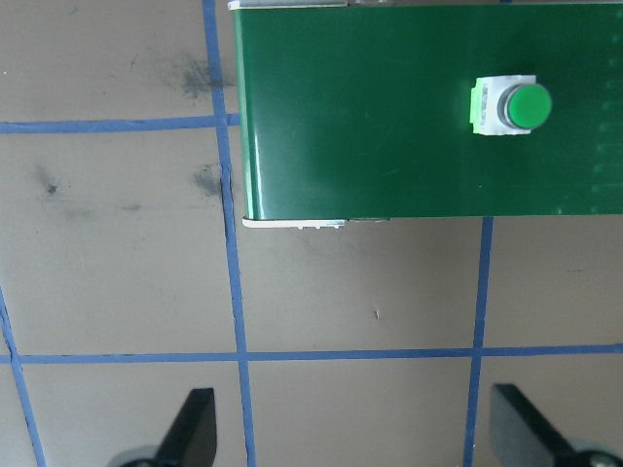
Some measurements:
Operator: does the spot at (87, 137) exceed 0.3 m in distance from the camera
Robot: yes
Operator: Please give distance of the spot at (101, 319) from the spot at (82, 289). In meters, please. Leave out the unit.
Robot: 0.036
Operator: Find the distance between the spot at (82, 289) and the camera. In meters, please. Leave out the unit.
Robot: 0.448
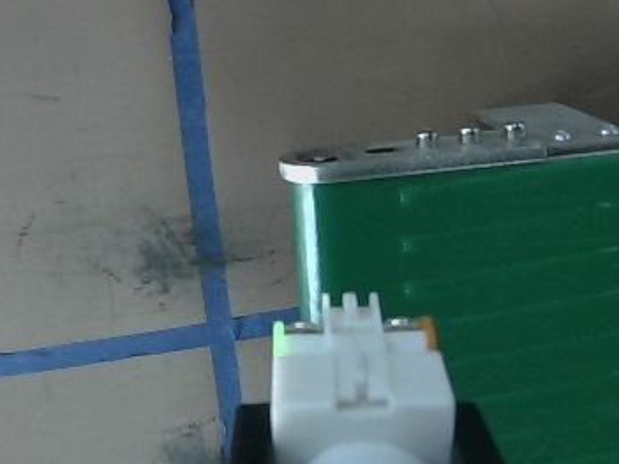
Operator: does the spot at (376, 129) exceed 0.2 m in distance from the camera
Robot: yes
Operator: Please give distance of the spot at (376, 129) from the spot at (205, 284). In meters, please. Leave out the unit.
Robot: 0.092
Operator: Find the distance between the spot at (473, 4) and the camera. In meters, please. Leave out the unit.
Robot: 0.310
